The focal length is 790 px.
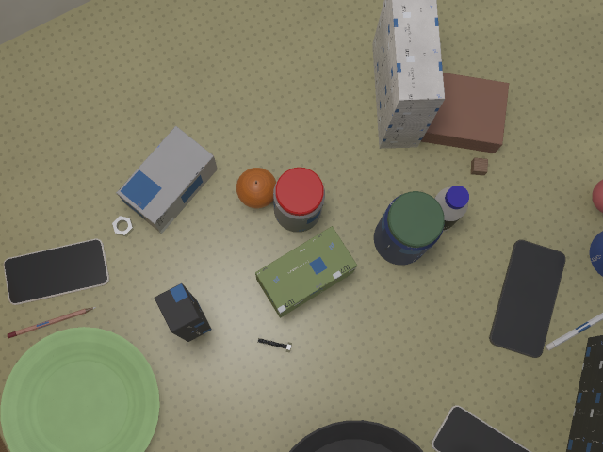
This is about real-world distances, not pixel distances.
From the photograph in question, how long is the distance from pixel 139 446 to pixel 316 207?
1.328 feet

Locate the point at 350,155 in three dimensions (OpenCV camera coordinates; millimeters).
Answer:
(74, -105, 1190)

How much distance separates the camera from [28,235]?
1151 millimetres

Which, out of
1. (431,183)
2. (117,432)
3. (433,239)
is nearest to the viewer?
(433,239)

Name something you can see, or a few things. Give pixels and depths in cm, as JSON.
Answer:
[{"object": "pencil", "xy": [48, 322], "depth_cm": 111.9}, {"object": "box", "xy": [305, 271], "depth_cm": 107.5}, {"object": "jar", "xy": [409, 228], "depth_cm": 102.1}]

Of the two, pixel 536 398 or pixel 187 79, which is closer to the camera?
pixel 536 398

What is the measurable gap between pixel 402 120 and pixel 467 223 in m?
0.206

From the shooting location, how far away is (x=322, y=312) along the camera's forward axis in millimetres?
1140

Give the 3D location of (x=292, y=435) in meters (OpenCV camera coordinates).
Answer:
(-0.012, 0.292, 1.104)

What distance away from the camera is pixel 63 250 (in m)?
1.140

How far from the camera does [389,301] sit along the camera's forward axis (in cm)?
114.6

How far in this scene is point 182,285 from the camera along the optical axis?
957 millimetres

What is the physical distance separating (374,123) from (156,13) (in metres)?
0.379

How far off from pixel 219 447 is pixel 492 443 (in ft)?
1.246

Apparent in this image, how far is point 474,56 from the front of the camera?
1229 millimetres

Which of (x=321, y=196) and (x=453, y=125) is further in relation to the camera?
(x=453, y=125)

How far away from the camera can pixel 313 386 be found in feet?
3.669

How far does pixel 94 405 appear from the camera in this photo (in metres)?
1.100
